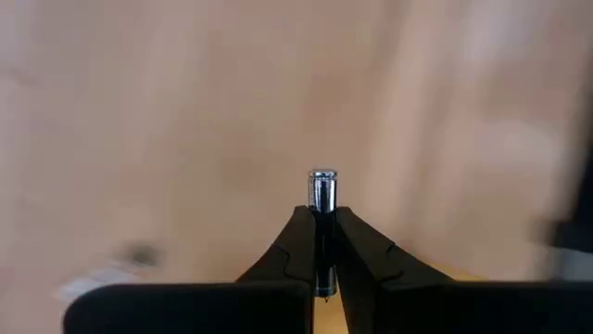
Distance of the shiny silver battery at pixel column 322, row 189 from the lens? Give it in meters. 0.083 meters.
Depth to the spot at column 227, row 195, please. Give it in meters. 0.173 meters.
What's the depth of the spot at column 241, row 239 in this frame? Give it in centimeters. 17.9 centimeters.
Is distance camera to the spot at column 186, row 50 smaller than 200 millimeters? Yep.
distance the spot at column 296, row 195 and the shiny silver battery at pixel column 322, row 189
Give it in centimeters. 10.4 centimeters.
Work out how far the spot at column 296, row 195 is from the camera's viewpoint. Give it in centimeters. 18.6 centimeters.
